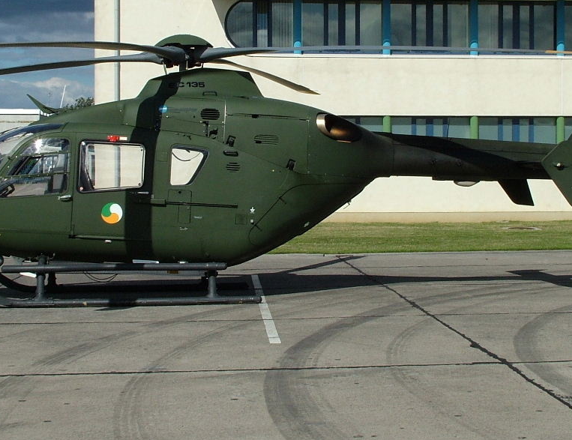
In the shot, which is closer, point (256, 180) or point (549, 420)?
point (549, 420)

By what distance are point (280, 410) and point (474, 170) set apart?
7.21 metres

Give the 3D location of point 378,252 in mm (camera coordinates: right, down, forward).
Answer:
(2173, 768, 18461)

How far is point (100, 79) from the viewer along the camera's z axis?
26.0 meters

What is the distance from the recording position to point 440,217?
88.1 ft

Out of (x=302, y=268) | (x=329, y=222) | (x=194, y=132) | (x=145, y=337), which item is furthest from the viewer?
(x=329, y=222)

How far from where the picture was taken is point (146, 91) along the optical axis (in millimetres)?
11976

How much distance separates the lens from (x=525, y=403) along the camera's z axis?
691 cm

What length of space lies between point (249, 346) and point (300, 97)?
1835 cm

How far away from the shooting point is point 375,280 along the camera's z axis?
46.1 ft

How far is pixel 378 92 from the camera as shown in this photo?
26.8 m

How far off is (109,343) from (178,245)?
2520 millimetres

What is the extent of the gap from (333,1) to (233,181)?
1741cm

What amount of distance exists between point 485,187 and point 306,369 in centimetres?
2062

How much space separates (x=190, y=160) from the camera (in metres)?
11.6

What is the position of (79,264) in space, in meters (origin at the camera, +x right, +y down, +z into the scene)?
(-3.08, 0.65, 11.68)

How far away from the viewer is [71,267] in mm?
11388

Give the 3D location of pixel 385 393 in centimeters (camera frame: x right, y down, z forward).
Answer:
(91, 158, 724)

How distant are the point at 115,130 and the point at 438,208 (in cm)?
1786

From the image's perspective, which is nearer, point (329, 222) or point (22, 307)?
point (22, 307)

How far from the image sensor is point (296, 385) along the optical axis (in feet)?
24.7

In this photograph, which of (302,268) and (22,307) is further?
(302,268)

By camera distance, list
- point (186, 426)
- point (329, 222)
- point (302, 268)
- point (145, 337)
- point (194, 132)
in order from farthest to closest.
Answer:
point (329, 222)
point (302, 268)
point (194, 132)
point (145, 337)
point (186, 426)
